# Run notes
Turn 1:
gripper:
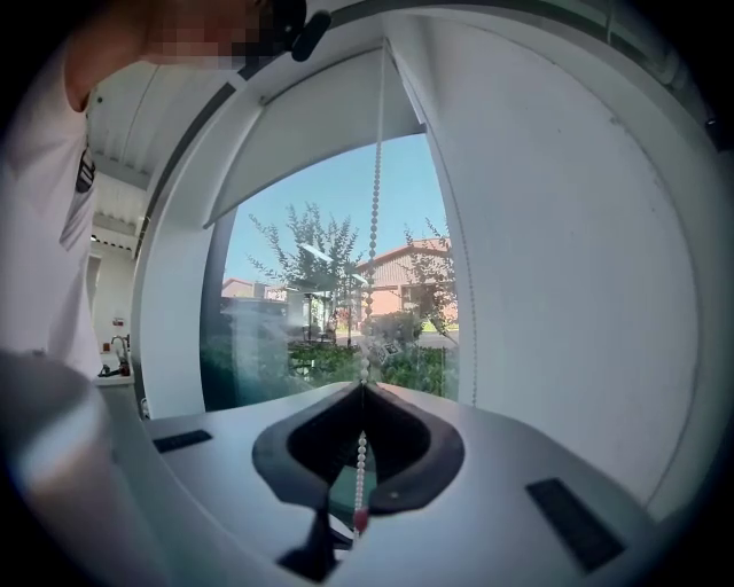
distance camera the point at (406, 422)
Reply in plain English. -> The range from the camera to the point at (406, 422) is 2.2in.
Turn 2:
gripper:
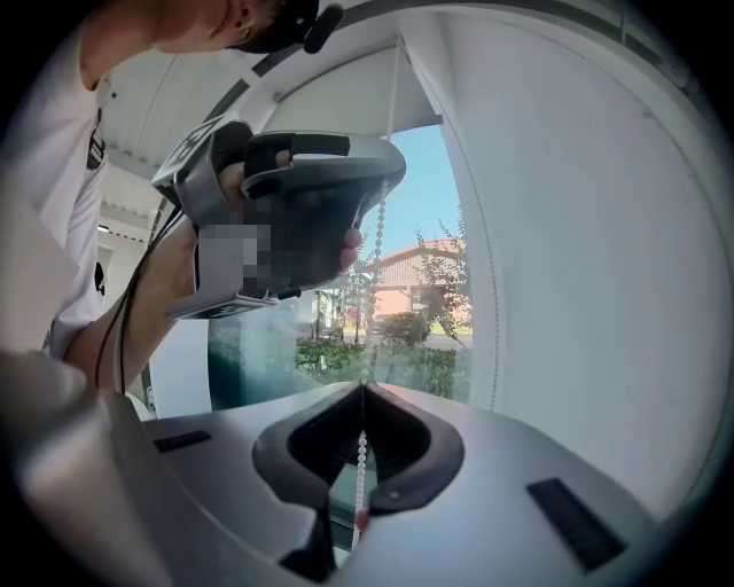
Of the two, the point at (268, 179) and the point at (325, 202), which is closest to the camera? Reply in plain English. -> In this photo, of the point at (268, 179) and the point at (325, 202), the one closer to the camera is the point at (268, 179).
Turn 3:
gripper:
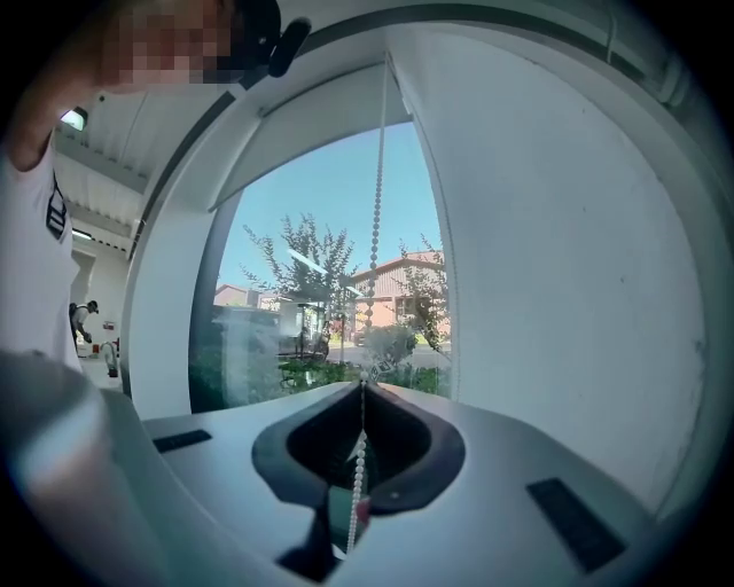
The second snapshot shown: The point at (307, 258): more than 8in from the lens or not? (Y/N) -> N
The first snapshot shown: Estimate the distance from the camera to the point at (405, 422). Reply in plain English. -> Looking through the camera, the point at (405, 422) is about 2.3in away.
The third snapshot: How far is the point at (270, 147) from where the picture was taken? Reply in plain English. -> The camera's distance to the point at (270, 147) comes out to 16.7in.
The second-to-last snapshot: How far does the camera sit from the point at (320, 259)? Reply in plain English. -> The camera sees the point at (320, 259) at a depth of 4.9in.
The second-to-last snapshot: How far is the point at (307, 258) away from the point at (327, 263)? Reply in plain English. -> The distance from the point at (307, 258) to the point at (327, 263) is 0.6in.
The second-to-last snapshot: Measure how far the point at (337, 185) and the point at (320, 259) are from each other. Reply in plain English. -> The point at (337, 185) and the point at (320, 259) sit about 2.1in from each other.
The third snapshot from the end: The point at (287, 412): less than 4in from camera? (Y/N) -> Y
